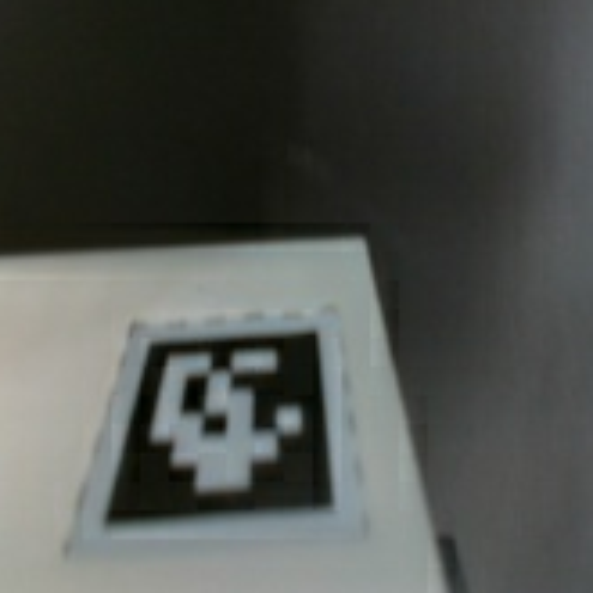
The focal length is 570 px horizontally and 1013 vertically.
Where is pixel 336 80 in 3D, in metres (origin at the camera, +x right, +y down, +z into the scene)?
(0.007, -0.021, 0.099)

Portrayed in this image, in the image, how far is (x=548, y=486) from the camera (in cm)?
11.9

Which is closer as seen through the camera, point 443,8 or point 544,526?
point 443,8

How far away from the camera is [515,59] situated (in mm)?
99

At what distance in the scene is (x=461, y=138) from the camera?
0.335 feet

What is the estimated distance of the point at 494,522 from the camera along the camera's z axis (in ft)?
0.396

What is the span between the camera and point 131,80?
9.8 centimetres

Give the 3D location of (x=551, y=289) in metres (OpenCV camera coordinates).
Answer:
(0.049, -0.001, 0.109)

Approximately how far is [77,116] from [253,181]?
0.032m

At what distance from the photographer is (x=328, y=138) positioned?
0.333 ft

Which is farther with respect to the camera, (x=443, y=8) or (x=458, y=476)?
(x=458, y=476)

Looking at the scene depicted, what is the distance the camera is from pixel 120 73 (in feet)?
0.322

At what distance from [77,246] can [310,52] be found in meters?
0.047

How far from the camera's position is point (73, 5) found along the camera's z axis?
9.5 centimetres

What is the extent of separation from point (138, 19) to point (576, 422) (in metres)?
0.095

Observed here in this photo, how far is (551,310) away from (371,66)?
0.045m

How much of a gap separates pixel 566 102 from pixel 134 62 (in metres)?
0.076

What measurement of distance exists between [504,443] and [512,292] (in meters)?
0.019

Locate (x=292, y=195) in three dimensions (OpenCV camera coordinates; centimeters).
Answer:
(-0.1, -1.0, 10.4)

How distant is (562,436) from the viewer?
0.382 feet
